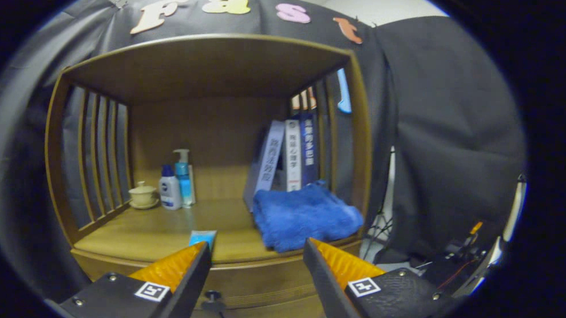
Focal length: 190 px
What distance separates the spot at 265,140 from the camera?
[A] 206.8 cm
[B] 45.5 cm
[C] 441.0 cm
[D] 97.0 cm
[B]
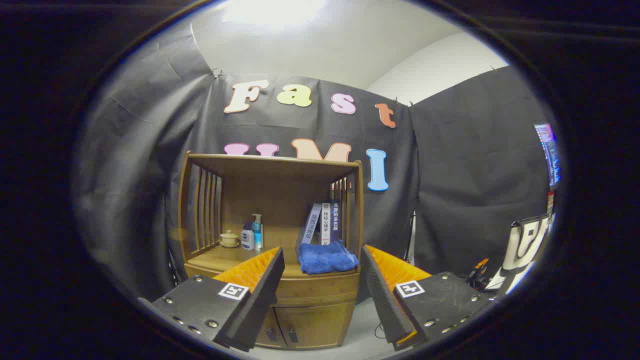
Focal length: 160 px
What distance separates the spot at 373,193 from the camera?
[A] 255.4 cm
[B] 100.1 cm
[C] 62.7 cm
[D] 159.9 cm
[B]
